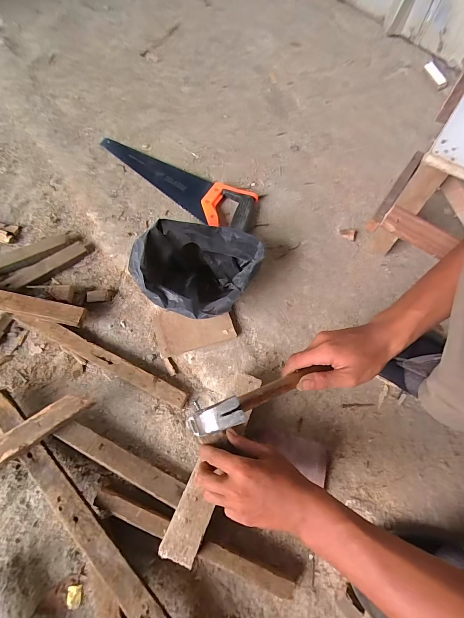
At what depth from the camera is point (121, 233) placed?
610mm

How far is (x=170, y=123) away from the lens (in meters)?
0.756

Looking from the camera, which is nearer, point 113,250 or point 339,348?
point 339,348

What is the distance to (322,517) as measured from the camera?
0.314 metres

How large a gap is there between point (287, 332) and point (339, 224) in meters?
0.279

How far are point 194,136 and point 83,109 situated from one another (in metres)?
0.297

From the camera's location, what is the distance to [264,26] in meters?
0.912

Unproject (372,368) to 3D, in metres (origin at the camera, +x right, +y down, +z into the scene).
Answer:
(0.170, 0.072, 0.372)

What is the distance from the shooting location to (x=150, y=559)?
16.48 inches

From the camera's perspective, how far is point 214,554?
1.306 feet

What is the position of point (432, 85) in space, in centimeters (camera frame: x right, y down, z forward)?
(57.5, -64.1, 88.5)

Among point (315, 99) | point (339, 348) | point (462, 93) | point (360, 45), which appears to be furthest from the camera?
point (360, 45)

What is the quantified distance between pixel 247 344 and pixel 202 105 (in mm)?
643

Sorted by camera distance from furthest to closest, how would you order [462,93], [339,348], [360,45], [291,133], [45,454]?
[360,45], [291,133], [462,93], [45,454], [339,348]

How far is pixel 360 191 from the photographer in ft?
2.256

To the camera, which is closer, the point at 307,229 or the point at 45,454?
the point at 45,454

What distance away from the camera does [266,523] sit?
0.337 metres

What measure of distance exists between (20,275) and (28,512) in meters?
0.377

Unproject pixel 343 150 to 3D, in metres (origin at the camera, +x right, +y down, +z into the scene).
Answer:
(0.270, -0.384, 0.747)

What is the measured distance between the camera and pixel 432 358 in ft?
1.577

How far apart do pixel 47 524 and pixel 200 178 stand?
0.672 meters

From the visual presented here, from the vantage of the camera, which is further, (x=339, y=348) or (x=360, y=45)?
(x=360, y=45)

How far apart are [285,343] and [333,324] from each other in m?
0.096
